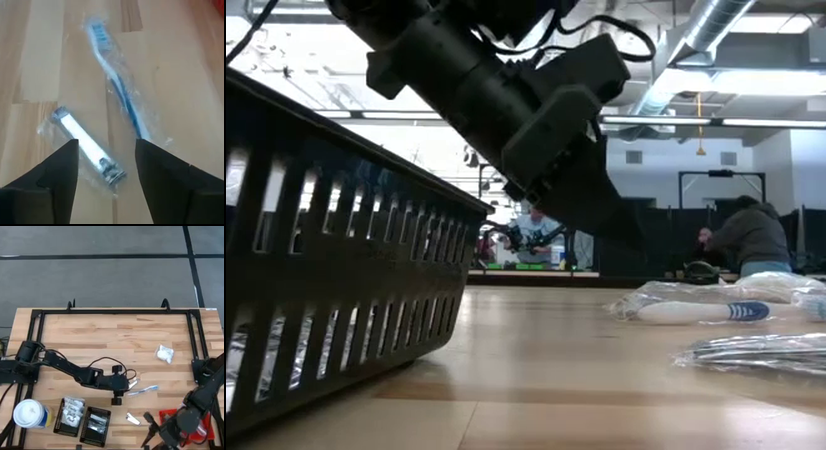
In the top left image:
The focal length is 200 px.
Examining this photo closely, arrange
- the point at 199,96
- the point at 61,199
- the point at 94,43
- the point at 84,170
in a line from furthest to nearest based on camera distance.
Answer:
the point at 94,43 > the point at 199,96 > the point at 84,170 > the point at 61,199

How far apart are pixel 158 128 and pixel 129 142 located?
0.027 metres

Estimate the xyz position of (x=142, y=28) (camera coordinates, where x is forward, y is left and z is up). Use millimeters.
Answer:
(221, -32, 90)

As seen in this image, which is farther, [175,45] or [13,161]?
[175,45]

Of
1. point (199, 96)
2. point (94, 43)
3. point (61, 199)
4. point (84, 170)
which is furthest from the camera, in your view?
point (94, 43)

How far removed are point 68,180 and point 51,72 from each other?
14.7cm

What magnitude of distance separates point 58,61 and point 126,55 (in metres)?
0.070

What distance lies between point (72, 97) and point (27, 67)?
6.4cm

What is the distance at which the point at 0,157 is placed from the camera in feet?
0.513

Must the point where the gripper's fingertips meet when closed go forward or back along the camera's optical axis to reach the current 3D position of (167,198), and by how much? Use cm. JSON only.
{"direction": "back", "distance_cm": 3.6}

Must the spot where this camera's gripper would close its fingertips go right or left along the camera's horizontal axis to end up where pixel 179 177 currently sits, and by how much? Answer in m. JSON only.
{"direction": "right", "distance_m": 0.023}

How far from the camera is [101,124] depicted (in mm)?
168

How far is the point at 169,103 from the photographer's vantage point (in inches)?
6.95

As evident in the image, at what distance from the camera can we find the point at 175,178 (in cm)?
6.8

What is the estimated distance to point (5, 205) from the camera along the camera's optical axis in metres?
0.032

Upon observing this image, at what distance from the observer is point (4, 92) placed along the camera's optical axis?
18.6 centimetres

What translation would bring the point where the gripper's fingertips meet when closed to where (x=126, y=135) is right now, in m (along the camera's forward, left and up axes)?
(0.054, -0.012, 0.001)

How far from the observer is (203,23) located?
0.725 feet

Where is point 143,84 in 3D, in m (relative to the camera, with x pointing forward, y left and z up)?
(0.186, -0.028, 0.024)

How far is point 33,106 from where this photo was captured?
17.8cm

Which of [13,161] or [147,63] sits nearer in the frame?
[13,161]

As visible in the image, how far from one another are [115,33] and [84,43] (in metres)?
0.035

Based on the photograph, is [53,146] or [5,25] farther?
[5,25]

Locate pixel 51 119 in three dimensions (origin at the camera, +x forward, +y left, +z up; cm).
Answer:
(17.2, 5.3, -0.7)

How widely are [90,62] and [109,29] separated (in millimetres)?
49

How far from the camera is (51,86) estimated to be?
188 mm

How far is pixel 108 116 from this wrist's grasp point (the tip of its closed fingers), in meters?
0.064
